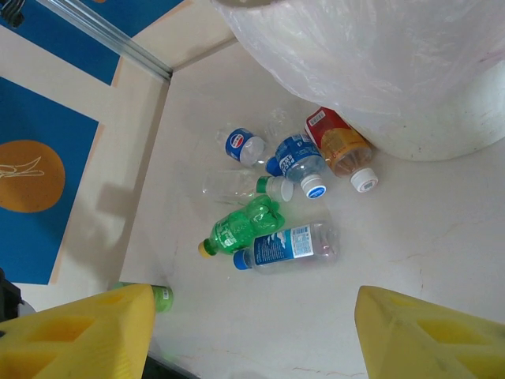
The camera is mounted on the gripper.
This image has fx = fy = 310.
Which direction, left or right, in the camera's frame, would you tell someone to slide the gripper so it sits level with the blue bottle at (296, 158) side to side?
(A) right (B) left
A
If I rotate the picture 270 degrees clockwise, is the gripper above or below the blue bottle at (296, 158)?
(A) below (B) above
A
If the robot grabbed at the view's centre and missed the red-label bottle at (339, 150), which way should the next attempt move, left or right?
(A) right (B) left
A
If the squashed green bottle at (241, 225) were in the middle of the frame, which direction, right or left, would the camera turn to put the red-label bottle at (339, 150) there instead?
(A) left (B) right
B
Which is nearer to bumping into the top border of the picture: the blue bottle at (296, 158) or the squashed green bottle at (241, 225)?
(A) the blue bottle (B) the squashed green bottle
A
